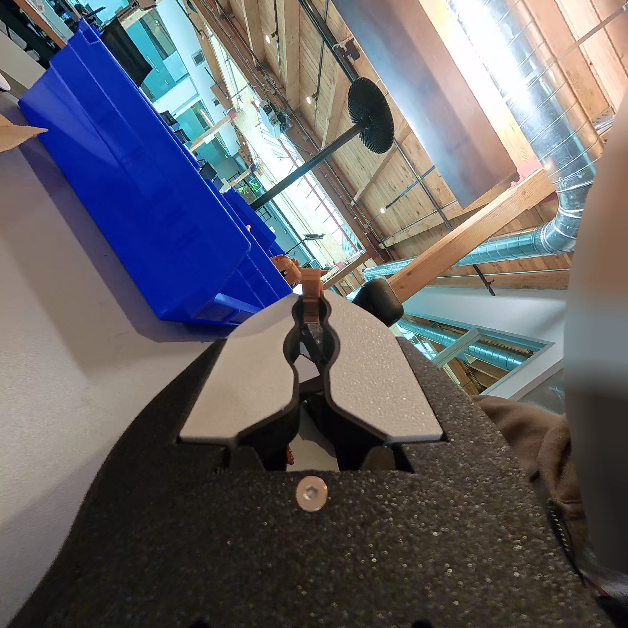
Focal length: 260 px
closer to viewer the surface at (x=72, y=279) vs the surface at (x=440, y=39):
the surface at (x=72, y=279)
the surface at (x=8, y=366) camera depth:
0.11 m
the surface at (x=383, y=120) observed depth:
1.47 m
the surface at (x=405, y=66) distance from lens:
1.92 m
